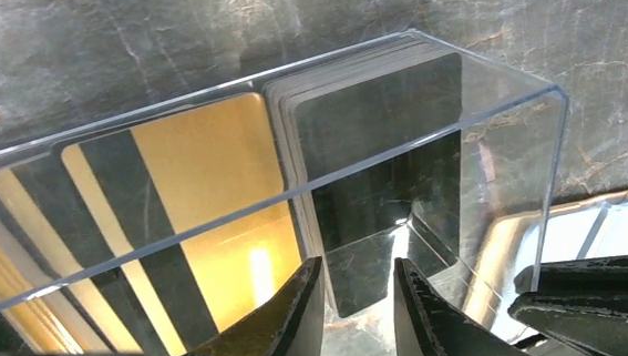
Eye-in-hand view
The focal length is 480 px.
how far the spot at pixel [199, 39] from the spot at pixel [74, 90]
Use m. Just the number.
0.034
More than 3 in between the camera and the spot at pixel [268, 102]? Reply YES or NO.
YES
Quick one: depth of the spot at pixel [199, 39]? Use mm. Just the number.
135
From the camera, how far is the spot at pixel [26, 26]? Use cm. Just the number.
11.9
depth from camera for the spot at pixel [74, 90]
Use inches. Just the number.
5.1
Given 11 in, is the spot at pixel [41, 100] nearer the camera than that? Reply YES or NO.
YES
